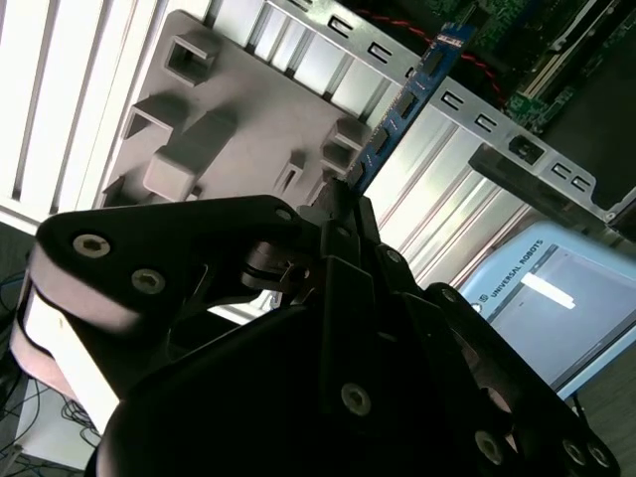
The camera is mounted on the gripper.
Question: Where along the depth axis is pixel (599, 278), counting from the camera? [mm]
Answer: About 427mm

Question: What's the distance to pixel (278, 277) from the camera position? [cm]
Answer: About 11.1cm

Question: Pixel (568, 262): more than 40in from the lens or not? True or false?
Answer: False

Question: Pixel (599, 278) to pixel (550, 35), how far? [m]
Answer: About 0.289m

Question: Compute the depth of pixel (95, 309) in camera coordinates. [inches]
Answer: About 2.7in

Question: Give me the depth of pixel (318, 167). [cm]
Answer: About 39.1cm

